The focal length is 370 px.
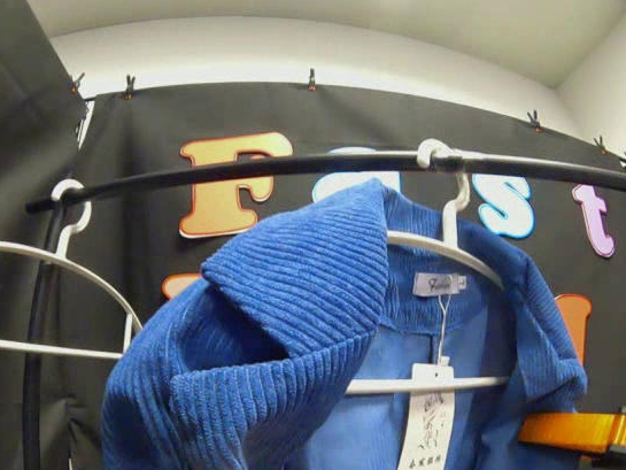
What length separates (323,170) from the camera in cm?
28.1

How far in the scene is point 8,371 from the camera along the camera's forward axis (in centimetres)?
50.0

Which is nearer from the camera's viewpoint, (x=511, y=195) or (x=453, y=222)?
(x=453, y=222)

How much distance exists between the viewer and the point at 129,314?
433mm

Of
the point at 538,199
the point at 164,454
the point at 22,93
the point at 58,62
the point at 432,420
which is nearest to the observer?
the point at 164,454

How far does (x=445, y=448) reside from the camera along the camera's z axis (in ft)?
0.678

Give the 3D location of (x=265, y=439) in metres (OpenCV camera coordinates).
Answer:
(-0.015, 0.083, 0.113)

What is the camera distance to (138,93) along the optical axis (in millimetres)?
1012

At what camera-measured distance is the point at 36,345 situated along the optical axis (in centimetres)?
24.4

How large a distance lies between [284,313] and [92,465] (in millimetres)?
887

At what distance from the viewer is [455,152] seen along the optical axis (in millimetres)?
265

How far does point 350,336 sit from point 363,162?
17.8cm

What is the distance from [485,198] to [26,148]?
111.2cm

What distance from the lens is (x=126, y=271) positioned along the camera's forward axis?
2.540 ft

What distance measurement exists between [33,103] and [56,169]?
226 mm

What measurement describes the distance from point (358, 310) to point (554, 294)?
91.6cm

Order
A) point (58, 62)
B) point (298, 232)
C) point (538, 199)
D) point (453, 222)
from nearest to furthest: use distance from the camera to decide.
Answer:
1. point (298, 232)
2. point (453, 222)
3. point (58, 62)
4. point (538, 199)

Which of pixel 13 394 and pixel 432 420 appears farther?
pixel 13 394

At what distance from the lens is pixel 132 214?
824mm

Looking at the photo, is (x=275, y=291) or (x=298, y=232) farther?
(x=298, y=232)

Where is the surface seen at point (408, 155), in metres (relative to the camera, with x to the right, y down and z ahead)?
(0.073, -0.070, 0.267)

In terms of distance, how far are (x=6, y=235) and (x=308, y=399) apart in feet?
2.525

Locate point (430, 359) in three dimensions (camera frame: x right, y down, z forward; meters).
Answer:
(0.081, 0.088, 0.222)
